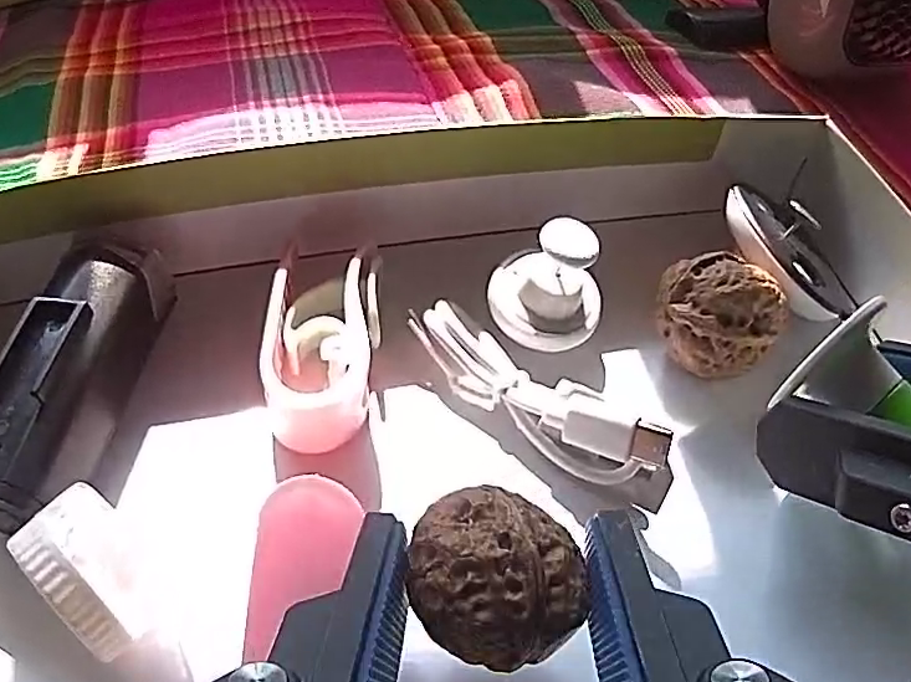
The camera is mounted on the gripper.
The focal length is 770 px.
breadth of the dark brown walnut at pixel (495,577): 29 mm.
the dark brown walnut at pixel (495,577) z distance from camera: 106 mm.
